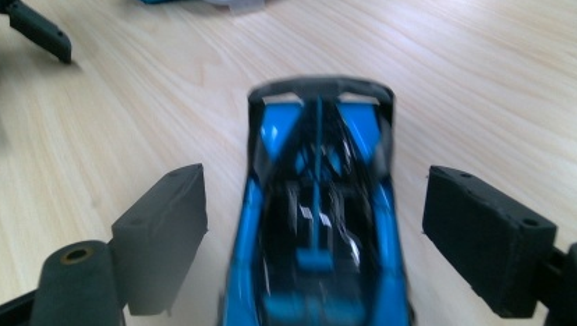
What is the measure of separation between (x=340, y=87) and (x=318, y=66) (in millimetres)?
64

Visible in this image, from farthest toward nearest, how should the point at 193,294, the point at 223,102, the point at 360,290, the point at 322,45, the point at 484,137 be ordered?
the point at 322,45, the point at 223,102, the point at 484,137, the point at 193,294, the point at 360,290

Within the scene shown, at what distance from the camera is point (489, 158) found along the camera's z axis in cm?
15.3

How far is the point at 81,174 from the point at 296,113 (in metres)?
0.126

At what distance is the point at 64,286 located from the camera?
52 millimetres

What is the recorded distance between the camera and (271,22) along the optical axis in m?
0.231

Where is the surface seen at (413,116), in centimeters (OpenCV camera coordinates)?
(7.1, -2.6, 17.1)

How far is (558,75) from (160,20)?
28.0 centimetres

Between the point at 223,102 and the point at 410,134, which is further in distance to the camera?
the point at 223,102

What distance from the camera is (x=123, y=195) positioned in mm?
158

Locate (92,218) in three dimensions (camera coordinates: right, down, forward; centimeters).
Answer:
(-9.9, 2.8, 15.2)

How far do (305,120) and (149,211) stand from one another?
8.4cm

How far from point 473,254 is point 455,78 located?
0.151m

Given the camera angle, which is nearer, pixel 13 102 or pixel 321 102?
pixel 321 102

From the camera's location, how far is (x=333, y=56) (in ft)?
0.669

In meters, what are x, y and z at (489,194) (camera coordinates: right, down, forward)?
(0.044, 0.007, 0.066)

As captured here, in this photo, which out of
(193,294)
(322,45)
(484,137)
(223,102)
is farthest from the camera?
(322,45)

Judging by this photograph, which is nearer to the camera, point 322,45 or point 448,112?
point 448,112

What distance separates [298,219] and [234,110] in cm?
9.6

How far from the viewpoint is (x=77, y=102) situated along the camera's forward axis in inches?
7.91

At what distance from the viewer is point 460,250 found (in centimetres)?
7.0

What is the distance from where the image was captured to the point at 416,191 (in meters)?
0.146

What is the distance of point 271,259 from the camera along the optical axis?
0.109m
